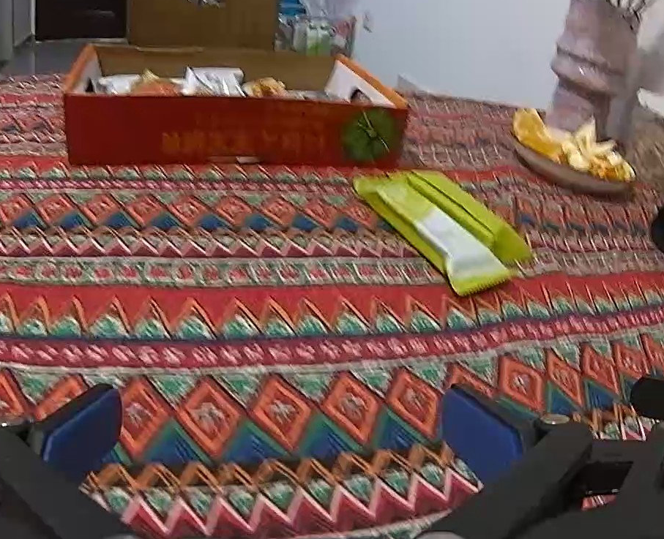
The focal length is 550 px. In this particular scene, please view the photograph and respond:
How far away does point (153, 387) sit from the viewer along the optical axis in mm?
260

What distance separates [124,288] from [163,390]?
0.090 m

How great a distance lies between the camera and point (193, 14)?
3.963ft

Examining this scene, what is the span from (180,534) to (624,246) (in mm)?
488

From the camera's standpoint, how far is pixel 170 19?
1192 mm

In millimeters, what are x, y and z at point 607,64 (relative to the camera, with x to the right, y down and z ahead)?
(431, -309, 727)

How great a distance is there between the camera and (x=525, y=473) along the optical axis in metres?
0.080

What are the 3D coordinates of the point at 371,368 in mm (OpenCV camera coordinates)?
(22, 55, 302)

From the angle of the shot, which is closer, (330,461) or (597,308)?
(330,461)

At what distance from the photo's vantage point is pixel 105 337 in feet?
0.926

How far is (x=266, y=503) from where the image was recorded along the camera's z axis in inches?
8.56

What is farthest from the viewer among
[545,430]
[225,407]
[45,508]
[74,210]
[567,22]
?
[567,22]

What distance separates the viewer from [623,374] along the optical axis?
1.083 ft

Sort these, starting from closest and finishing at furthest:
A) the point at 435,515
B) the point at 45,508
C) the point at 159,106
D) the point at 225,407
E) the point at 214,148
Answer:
1. the point at 45,508
2. the point at 435,515
3. the point at 225,407
4. the point at 159,106
5. the point at 214,148

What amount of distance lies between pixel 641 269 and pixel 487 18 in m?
1.015

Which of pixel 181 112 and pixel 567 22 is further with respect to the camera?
pixel 567 22

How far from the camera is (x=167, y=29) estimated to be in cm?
120.1

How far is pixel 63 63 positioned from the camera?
3403 mm

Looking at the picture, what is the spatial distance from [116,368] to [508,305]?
0.264 metres

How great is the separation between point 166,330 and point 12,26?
4.330 m

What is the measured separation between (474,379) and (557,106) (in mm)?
675

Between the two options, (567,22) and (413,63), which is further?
(413,63)

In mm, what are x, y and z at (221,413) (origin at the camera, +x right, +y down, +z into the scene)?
(-53, 70, 256)
